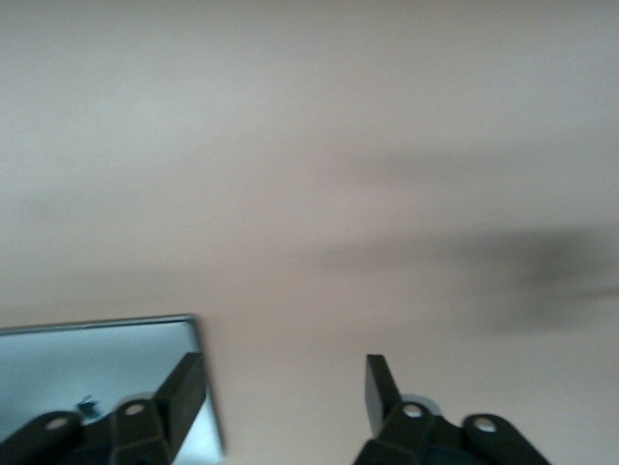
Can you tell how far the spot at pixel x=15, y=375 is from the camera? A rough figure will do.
The distance from the camera to the spot at pixel x=15, y=375 is 18 inches.
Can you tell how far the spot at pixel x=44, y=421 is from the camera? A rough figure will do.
The distance from the camera to the spot at pixel x=44, y=421 is 4 inches.
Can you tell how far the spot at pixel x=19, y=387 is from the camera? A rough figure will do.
The distance from the camera to the spot at pixel x=19, y=387 is 18 inches.
